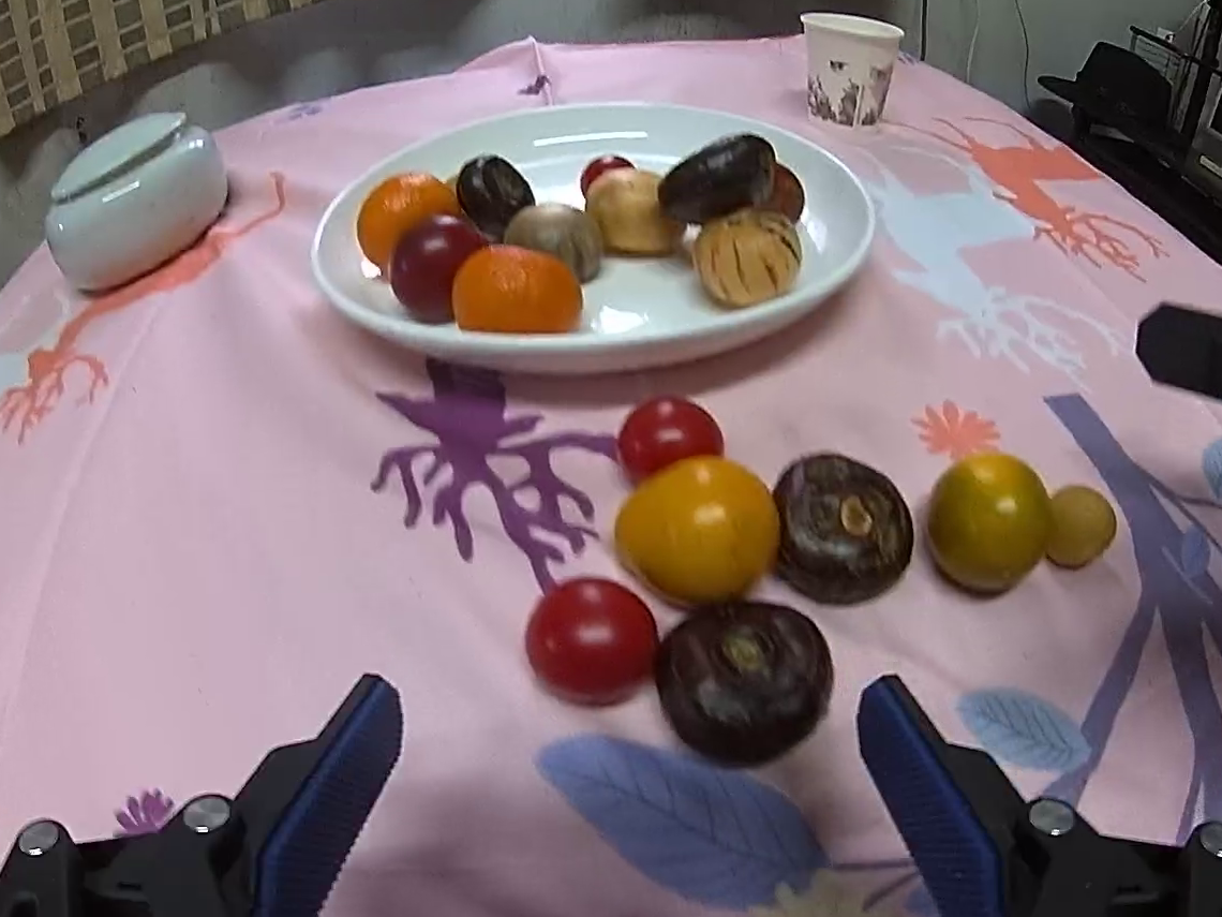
Estimate how far the yellow-orange fruit @ [696, 528] lies from the striped pale melon-like fruit @ [748, 257] in the physical scene. [centimeters]
11.9

How about the yellow-orange fruit @ [696, 528], does it exceed 8 centimetres across? Return a boolean.
false

What is the depth value of the bench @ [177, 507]? [centimeters]
19.8

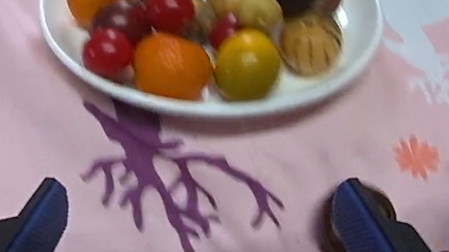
Estimate how far the white plate @ [264, 111] lies from the red tomato @ [108, 52] in the physical scene. [centimeters]
8.9

How about the red tomato, does it exceed 1.3 centimetres across? Return a boolean.
true

What is the depth value of the white plate? [centimeters]
19.9

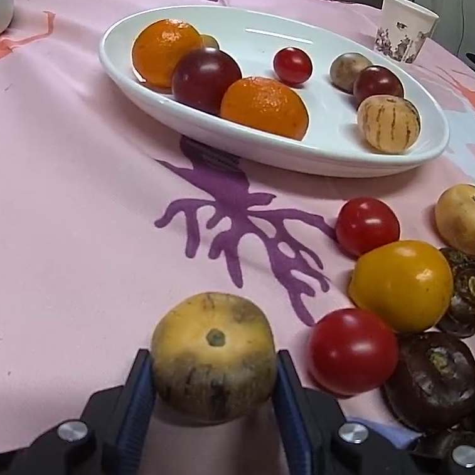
Estimate how far the tan round fruit @ [213, 356] lies from the yellow tomato @ [400, 287] in the physical scene. [centimeters]
7.6

How about the tan round fruit, does it exceed 7.6 centimetres across? Return a boolean.
false

What is the depth value of the tan round fruit? [centimeters]
10.3

